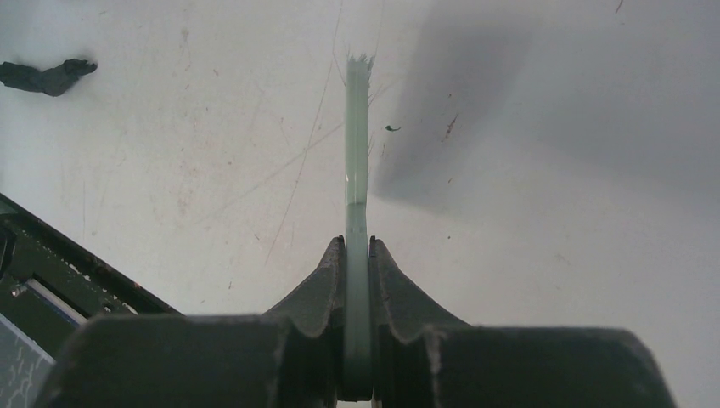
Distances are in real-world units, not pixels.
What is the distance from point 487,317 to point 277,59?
28.2 centimetres

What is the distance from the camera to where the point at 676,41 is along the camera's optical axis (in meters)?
0.234

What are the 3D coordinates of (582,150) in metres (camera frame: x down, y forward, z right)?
(-0.038, 0.254, 0.153)

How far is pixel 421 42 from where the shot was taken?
288 millimetres

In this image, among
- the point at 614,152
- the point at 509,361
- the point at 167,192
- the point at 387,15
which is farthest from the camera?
the point at 167,192

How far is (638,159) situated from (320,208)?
9.37 inches

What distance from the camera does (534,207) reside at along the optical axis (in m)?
0.265

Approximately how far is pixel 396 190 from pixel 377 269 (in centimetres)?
19.1

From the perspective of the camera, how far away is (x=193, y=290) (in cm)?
37.2

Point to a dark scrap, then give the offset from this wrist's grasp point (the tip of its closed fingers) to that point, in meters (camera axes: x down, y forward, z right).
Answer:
(46, 76), offset (-0.162, 0.261, -0.357)

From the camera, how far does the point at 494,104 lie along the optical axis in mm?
272

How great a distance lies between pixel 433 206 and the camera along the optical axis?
289 millimetres

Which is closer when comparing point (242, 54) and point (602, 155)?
point (602, 155)

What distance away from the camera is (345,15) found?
0.307 meters

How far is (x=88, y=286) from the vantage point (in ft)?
1.383

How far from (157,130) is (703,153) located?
0.459 metres

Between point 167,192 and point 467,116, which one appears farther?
point 167,192

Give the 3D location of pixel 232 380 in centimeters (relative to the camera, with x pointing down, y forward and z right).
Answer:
(1.5, 3.1, -1.1)
